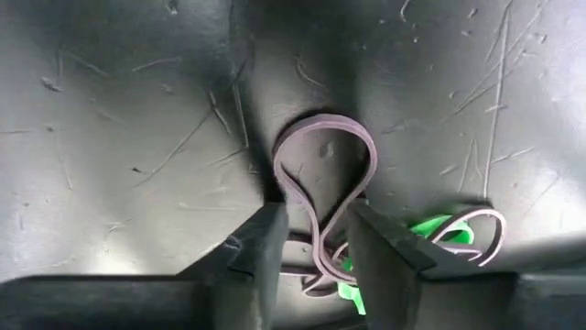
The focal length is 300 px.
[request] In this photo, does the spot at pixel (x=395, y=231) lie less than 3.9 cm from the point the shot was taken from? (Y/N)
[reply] N
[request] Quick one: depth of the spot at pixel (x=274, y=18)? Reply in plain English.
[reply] Relative to the camera, the spot at pixel (x=274, y=18) sits at a depth of 7.4 cm.
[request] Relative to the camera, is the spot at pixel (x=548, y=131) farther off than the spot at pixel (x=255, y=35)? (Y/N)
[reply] Y
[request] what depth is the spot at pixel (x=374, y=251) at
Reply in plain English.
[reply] The depth of the spot at pixel (x=374, y=251) is 8.0 cm.
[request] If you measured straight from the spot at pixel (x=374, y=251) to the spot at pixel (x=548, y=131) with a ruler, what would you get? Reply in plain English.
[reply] The distance from the spot at pixel (x=374, y=251) to the spot at pixel (x=548, y=131) is 8.7 cm.
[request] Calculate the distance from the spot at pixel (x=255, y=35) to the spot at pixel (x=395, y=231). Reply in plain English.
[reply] Straight-line distance, the spot at pixel (x=255, y=35) to the spot at pixel (x=395, y=231): 6.2 cm.
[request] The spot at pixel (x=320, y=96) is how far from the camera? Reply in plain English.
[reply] The distance between the lens and the spot at pixel (x=320, y=96) is 9.2 cm.
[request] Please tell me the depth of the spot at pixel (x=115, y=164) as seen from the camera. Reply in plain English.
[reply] Looking through the camera, the spot at pixel (x=115, y=164) is about 9.7 cm away.
